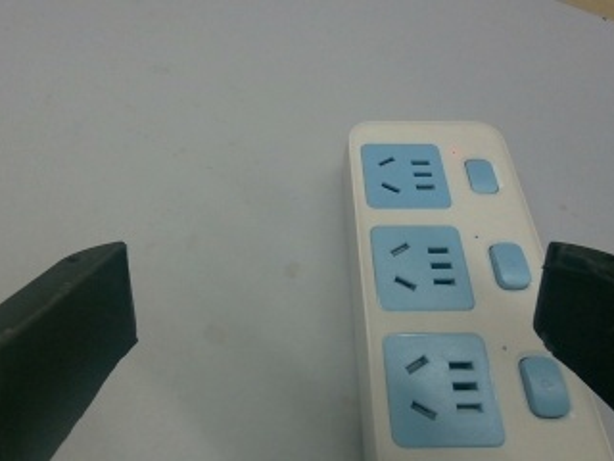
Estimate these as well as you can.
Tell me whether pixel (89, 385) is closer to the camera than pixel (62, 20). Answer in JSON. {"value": true}
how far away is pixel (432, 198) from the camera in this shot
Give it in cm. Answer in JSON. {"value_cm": 16.9}
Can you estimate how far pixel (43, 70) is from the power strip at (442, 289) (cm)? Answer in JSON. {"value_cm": 25.9}
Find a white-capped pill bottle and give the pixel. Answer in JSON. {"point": null}
